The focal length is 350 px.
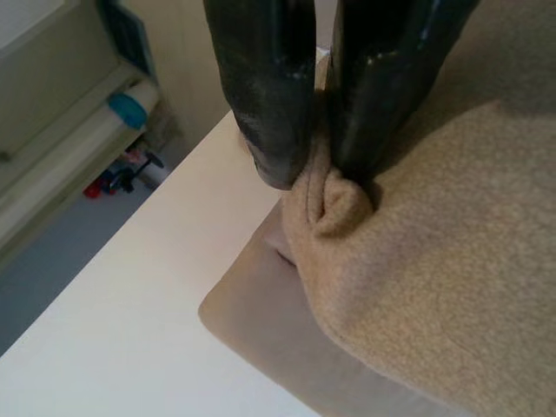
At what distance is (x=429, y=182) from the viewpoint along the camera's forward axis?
2.70 inches

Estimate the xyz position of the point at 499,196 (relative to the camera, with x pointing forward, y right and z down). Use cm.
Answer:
(6.4, 4.1, -0.3)

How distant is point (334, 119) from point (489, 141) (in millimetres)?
29

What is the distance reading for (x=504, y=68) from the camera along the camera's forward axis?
7.3 cm

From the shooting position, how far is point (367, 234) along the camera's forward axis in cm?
7.5

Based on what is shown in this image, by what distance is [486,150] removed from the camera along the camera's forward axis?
66mm

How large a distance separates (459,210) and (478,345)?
0.096ft

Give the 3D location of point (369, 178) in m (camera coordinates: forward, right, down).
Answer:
(0.082, 0.021, -0.008)

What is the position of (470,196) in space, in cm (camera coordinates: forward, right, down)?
(6.6, 3.6, -0.3)

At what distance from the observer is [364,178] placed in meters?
0.082

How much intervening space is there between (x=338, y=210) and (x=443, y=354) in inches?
1.50

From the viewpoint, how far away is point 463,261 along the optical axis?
0.070 meters

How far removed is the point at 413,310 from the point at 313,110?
0.156 feet

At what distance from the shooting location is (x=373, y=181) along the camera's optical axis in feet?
0.268

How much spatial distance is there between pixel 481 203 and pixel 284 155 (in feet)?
0.129

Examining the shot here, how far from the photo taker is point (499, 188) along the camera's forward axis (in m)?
0.064

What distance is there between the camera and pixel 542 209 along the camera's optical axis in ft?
0.200
